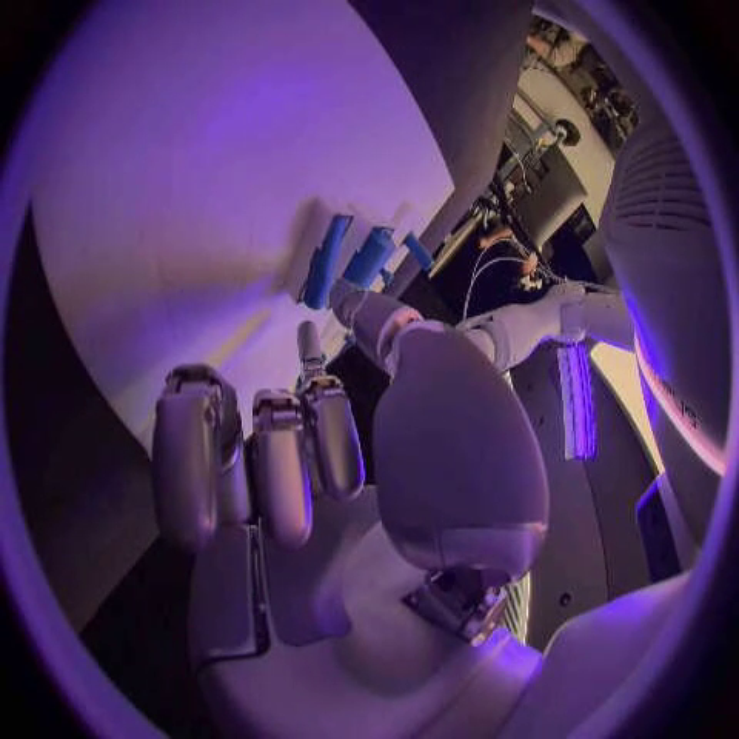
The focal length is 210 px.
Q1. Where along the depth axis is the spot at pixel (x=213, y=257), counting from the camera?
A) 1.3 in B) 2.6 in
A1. B

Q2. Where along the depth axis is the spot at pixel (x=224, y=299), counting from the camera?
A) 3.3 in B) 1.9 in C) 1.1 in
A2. A

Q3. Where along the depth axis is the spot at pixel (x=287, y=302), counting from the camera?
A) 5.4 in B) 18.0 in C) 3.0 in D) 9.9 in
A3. A

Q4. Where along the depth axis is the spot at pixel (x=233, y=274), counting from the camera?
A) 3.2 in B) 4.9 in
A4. A

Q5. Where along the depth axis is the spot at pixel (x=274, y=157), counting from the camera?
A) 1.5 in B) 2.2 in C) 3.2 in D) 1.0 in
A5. B

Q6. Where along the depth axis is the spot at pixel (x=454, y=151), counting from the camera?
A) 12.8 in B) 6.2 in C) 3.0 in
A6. B

